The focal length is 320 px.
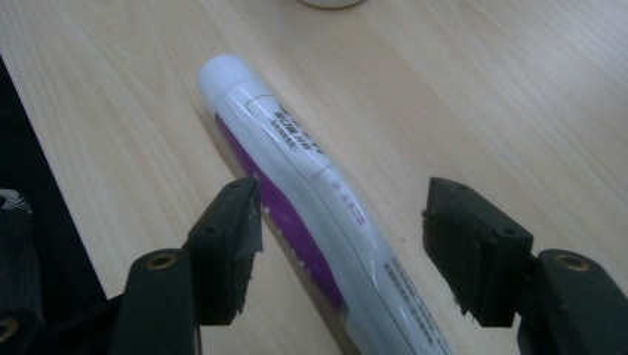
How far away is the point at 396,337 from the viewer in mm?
107

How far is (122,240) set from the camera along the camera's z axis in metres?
0.14

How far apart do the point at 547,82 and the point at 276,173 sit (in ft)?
0.59

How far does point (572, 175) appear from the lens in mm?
173

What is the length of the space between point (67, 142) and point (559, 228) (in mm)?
250

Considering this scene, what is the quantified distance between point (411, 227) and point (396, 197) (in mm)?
16

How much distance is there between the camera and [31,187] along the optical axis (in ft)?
0.64

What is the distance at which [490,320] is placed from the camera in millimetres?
73

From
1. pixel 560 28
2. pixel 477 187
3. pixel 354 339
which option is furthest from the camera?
pixel 560 28

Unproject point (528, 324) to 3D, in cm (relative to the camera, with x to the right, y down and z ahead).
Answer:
(4.5, 3.1, 6.7)

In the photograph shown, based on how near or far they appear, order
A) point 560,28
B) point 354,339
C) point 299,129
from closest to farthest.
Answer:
point 354,339
point 299,129
point 560,28

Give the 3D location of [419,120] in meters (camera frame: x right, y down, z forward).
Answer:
(0.059, -0.032, 0.178)

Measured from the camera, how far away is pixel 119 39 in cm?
18.2

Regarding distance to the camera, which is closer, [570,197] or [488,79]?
[570,197]

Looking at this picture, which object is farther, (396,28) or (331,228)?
(396,28)

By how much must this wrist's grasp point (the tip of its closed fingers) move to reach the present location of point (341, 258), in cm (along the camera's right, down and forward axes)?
(0.2, 2.2, 0.8)

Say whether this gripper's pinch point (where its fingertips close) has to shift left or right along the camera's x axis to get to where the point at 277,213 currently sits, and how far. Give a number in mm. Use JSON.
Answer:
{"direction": "left", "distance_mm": 24}

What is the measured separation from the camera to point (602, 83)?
0.651 feet

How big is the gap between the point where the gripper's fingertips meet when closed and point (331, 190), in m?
0.01

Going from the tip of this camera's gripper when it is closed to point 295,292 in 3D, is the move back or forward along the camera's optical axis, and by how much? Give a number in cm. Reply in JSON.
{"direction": "forward", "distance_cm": 2.8}

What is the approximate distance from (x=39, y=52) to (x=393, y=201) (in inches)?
8.16

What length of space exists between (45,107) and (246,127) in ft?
0.37

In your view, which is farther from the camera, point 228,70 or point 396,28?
point 396,28

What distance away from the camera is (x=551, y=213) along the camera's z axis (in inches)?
6.47

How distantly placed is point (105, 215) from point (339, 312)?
0.373 ft

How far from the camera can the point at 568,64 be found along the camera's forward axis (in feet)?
0.66

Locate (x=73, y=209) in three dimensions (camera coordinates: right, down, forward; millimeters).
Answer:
(-110, 14, 146)
